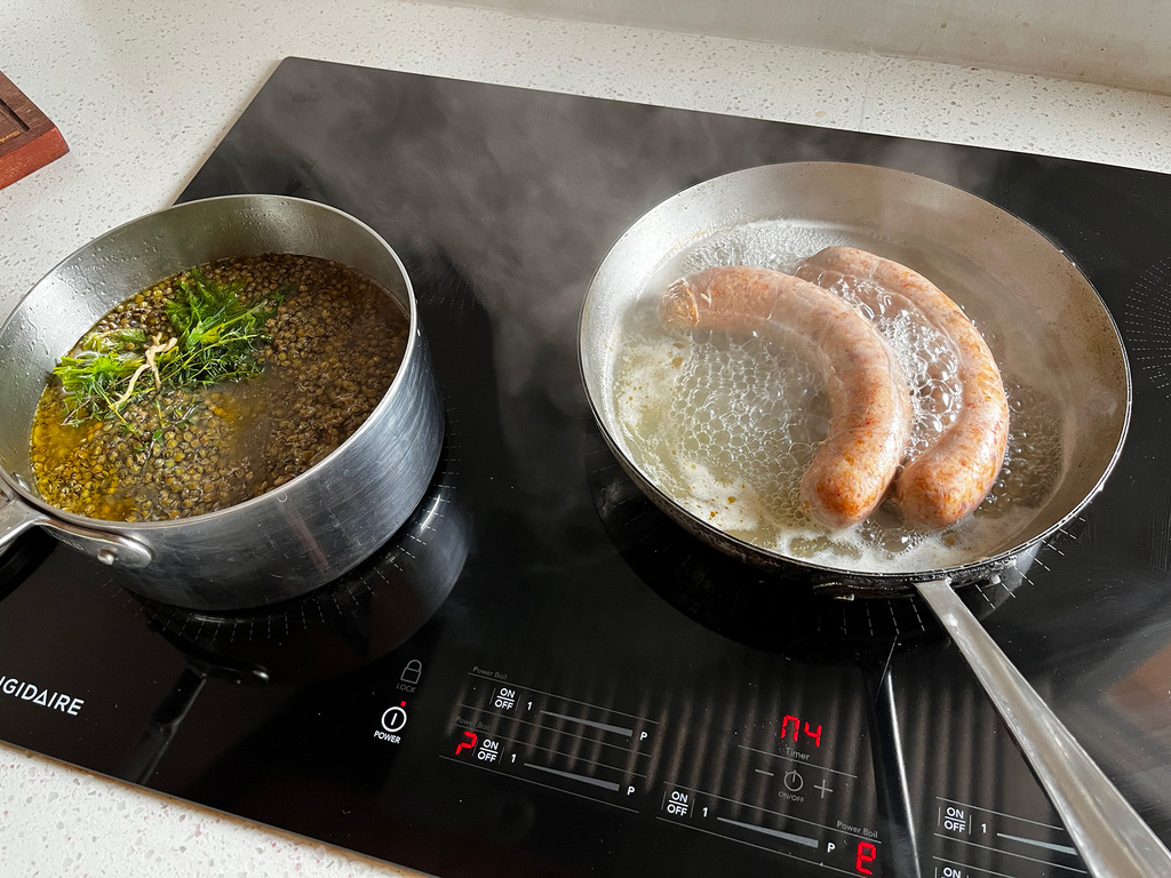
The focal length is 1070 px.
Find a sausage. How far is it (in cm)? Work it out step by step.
Location: (979, 406)
Edge pixels: (887, 258), (977, 504)
Apparent span = sqrt((977 - 887)**2 + (504 - 258)**2) = 262 px
Actual span ~ 12.9 cm
Distance from the camera = focal length * actual span / apparent span = 1070 * 12.9 / 262 = 52.7 cm
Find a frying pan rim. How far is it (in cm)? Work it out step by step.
Location: (821, 568)
Edge pixels: (578, 357), (1107, 479)
Apparent span = sqrt((1107 - 578)**2 + (479 - 357)**2) = 543 px
Actual span ~ 23.7 cm
Distance from the camera = focal length * actual span / apparent span = 1070 * 23.7 / 543 = 46.7 cm
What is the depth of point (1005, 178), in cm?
69.6
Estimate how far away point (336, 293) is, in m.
0.60
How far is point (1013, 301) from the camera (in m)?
0.62
